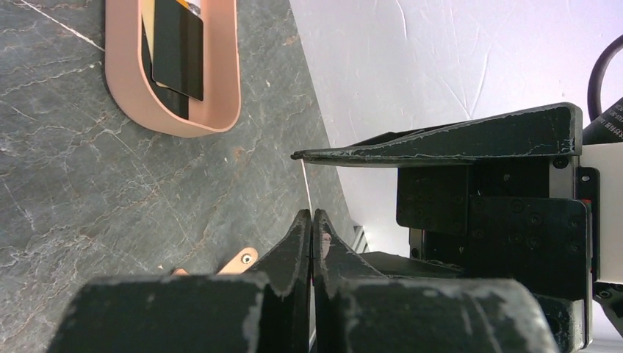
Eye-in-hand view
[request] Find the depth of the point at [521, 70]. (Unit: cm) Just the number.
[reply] 46.7
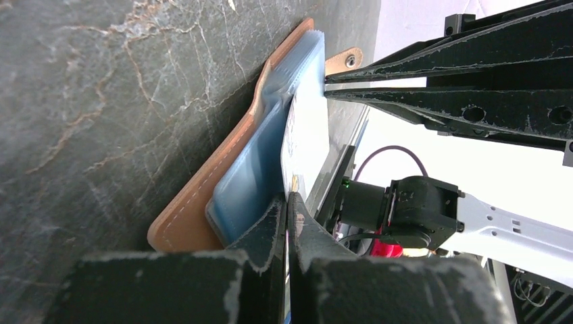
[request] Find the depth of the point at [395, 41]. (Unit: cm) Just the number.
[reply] 54.2
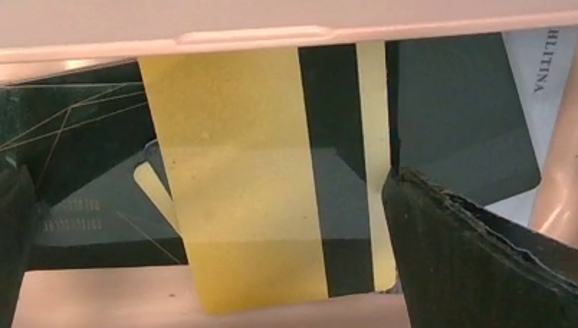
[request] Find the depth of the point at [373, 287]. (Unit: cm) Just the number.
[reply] 17.6
